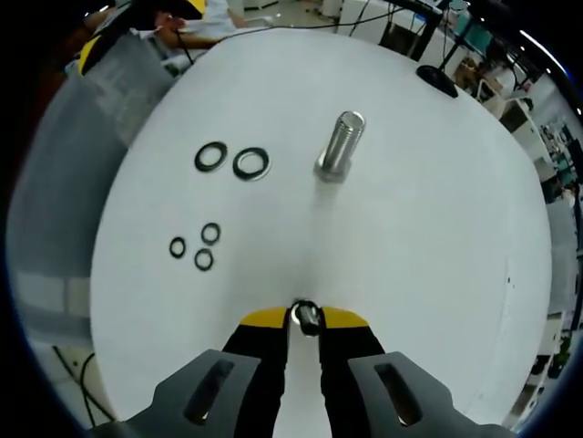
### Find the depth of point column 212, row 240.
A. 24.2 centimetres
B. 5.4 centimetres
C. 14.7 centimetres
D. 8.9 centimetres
C. 14.7 centimetres

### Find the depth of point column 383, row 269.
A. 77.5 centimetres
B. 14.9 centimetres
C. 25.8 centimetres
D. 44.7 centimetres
B. 14.9 centimetres

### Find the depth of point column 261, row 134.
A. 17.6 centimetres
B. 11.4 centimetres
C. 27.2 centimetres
A. 17.6 centimetres

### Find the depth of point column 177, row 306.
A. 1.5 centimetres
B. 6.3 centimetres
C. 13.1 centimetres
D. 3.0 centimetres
C. 13.1 centimetres

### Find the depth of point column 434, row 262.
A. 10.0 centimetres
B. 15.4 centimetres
B. 15.4 centimetres

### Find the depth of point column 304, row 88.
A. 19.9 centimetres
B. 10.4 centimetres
A. 19.9 centimetres

